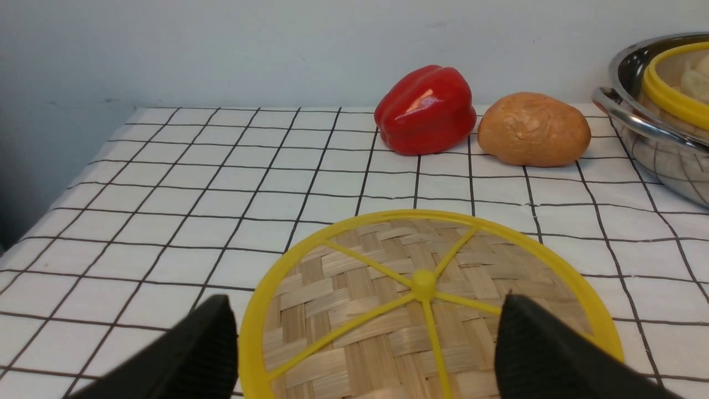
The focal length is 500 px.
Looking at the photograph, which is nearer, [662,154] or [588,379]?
[588,379]

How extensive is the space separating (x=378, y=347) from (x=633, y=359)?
0.146m

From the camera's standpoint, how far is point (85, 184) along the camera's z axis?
45.0cm

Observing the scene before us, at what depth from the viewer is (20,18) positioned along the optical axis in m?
0.532

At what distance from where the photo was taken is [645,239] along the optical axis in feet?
1.184

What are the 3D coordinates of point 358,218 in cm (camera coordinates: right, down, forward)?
(0.1, 0.9, 37.9)

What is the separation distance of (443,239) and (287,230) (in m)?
0.124

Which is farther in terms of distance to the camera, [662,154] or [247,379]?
[662,154]

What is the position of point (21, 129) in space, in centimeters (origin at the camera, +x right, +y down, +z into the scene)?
(-41.4, -9.4, 61.9)

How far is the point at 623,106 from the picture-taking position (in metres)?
0.385

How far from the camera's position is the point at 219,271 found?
35.4 centimetres

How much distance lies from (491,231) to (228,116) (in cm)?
33.1

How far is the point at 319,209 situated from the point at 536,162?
191mm

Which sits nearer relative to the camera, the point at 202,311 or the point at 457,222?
the point at 202,311

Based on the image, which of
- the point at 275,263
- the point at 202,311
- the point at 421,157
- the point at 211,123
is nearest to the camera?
the point at 202,311

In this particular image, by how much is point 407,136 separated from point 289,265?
17.9 cm

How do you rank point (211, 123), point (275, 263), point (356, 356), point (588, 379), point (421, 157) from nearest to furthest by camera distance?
point (588, 379) → point (356, 356) → point (275, 263) → point (421, 157) → point (211, 123)

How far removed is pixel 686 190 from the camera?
0.387 metres

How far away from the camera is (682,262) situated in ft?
1.118

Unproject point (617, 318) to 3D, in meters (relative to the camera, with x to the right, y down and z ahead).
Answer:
(0.158, 0.069, 0.306)

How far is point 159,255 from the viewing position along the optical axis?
370 mm

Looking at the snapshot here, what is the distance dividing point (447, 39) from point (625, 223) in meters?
0.257

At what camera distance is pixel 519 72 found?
536 mm
